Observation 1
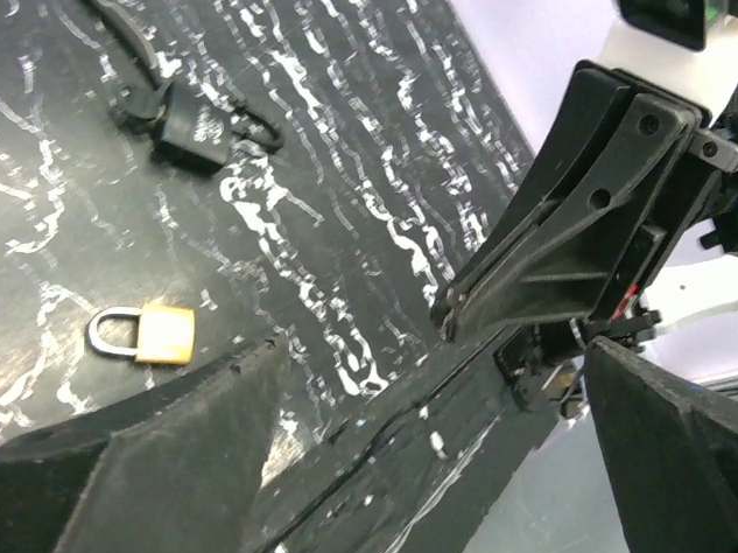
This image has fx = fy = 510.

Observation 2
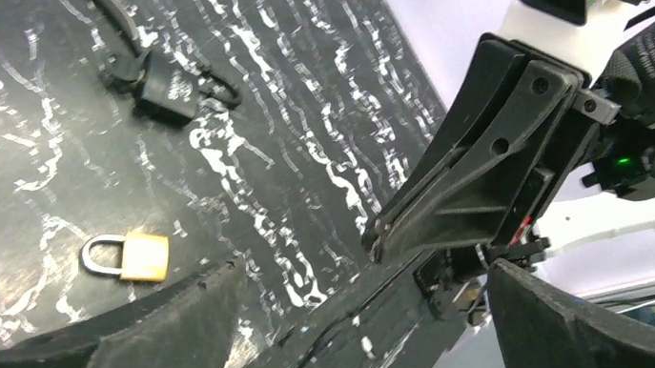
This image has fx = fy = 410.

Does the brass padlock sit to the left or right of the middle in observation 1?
Left

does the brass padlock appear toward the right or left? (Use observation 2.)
Left

